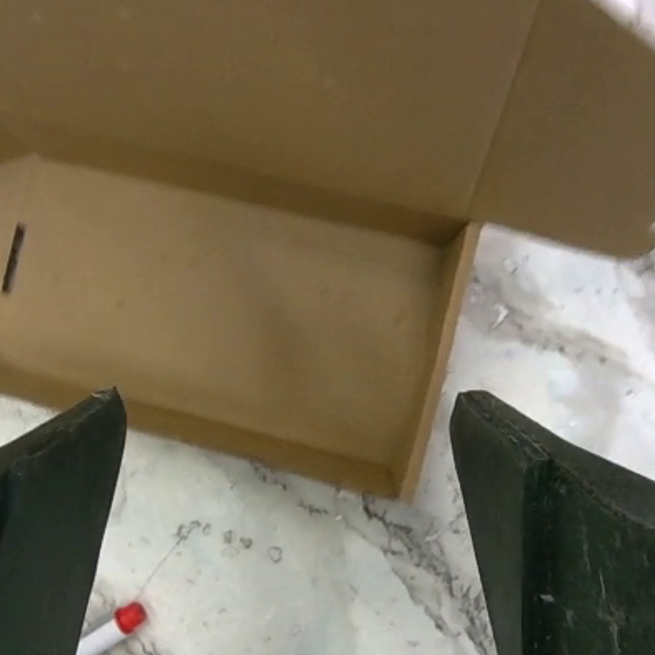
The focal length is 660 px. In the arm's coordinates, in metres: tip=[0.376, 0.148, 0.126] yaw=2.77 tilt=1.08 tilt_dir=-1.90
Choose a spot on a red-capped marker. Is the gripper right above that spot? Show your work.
Red-capped marker: pixel (130, 615)
Spot straight below the gripper: (321, 425)
Offset right in the picture ≈ -0.072 m
Offset up in the picture ≈ -0.070 m
Picture right, in the arm's axes = (cos(yaw), sin(yaw)) = (cos(2.77), sin(2.77)) = (-0.932, 0.363)
Picture up, in the arm's axes = (-sin(yaw), cos(yaw)) = (-0.363, -0.932)
Move = offset right × picture right + offset up × picture up = -0.072 × (-0.932, 0.363) + (-0.070) × (-0.363, -0.932) = (0.093, 0.039) m
Goal = tip + move = (0.376, 0.148) + (0.093, 0.039) = (0.469, 0.187) m
Distance to move = √(0.093² + 0.039²) = 0.101 m
Lined up (within 0.02 m)? 0.101 ≥ 0.02, so no
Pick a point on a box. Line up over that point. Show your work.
Box: pixel (219, 169)
Spot straight below the gripper: (321, 425)
Offset right in the picture ≈ -0.030 m
Offset up in the picture ≈ 0.084 m
Picture right, in the arm's axes = (cos(yaw), sin(yaw)) = (cos(2.77), sin(2.77)) = (-0.932, 0.363)
Picture up, in the arm's axes = (-sin(yaw), cos(yaw)) = (-0.363, -0.932)
Move = offset right × picture right + offset up × picture up = -0.030 × (-0.932, 0.363) + 0.084 × (-0.363, -0.932) = (-0.003, -0.089) m
Goal = tip + move = (0.376, 0.148) + (-0.003, -0.089) = (0.373, 0.059) m
Distance to move = √((-0.003)² + (-0.089)²) = 0.089 m
Lined up before the move (within 0.02 m)? 0.089 ≥ 0.02, so no
